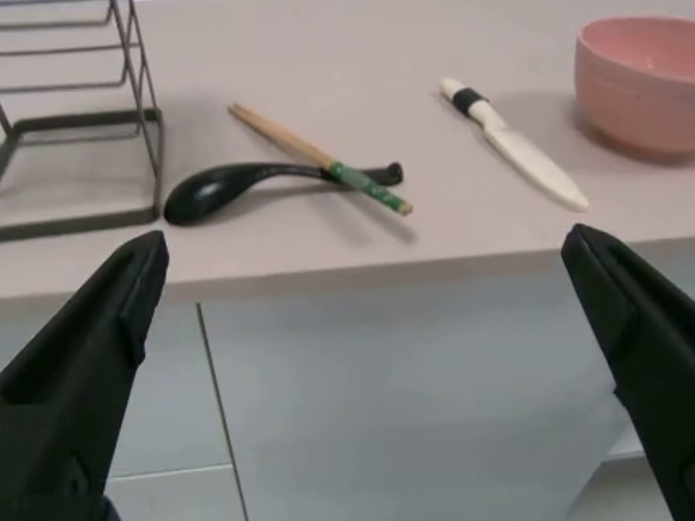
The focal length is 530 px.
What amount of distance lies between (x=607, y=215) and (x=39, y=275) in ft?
1.183

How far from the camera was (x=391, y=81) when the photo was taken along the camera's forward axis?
0.526m

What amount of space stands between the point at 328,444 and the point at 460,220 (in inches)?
9.33

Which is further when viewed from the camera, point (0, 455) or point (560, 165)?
point (560, 165)

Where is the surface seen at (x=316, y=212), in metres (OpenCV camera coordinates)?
(-0.021, -0.032, 0.350)

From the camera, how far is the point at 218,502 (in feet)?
1.649

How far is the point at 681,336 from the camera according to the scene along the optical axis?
0.308 feet

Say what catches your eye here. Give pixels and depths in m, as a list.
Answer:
- rack (60, 126): 0.435 m
- spoon (221, 186): 0.335 m
- knife (513, 139): 0.413 m

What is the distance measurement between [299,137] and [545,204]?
7.21 inches

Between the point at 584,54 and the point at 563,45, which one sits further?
the point at 563,45

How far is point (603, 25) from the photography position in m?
0.449

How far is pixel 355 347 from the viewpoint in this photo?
1.224 feet

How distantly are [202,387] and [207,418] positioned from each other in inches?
1.65

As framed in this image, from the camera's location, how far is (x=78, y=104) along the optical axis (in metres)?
0.473

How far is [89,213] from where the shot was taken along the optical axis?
1.134ft

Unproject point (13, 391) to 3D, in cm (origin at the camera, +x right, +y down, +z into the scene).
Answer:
(-5.2, 2.1, 8.0)

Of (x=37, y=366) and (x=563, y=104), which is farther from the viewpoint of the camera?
(x=563, y=104)

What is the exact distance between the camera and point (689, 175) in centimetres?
39.8
